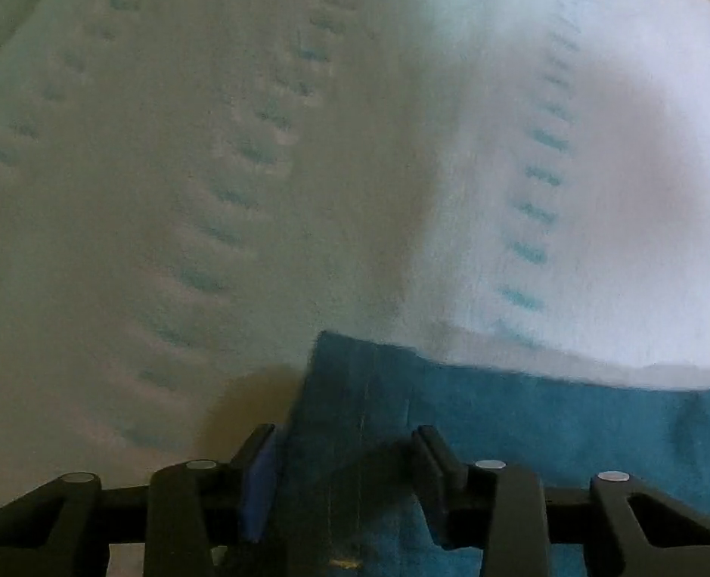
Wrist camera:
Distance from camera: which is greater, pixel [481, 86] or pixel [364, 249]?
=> Pixel [481, 86].
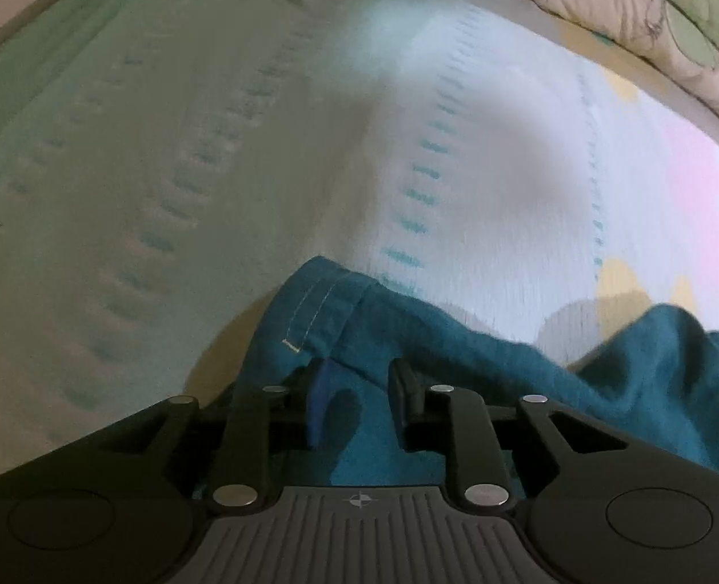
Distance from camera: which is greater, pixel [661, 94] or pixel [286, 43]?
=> Pixel [661, 94].
